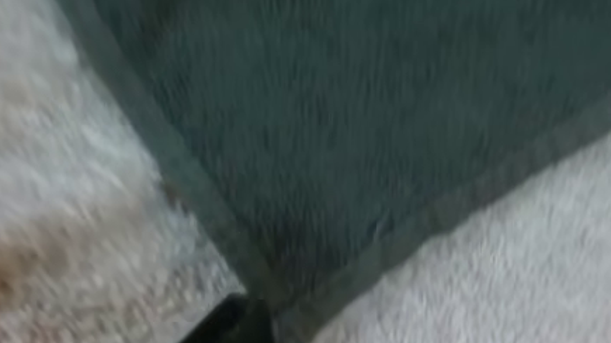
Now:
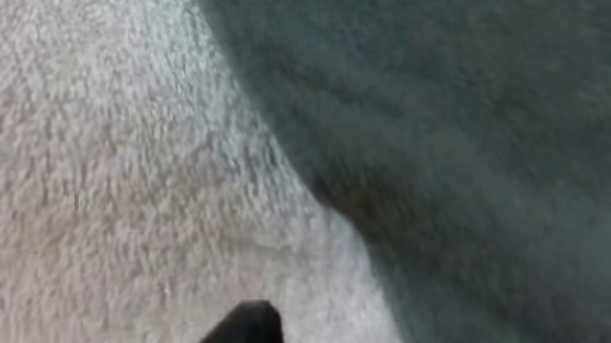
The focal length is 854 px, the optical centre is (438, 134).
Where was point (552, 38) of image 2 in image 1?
out of view
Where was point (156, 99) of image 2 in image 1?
out of view
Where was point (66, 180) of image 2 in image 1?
out of view
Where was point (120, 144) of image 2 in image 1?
out of view
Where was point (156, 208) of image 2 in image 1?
out of view
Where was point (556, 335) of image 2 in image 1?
out of view
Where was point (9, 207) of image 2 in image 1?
out of view
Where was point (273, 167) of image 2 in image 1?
out of view
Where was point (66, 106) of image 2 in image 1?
out of view
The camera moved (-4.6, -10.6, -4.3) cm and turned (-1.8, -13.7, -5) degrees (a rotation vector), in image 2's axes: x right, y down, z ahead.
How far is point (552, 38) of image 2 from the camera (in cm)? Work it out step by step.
Same point in image 1: out of view, so can't triangulate
Estimated depth ≈ 25.3 cm
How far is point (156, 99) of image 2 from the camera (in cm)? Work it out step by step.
Same point in image 1: out of view, so can't triangulate
Estimated depth ≈ 22.8 cm
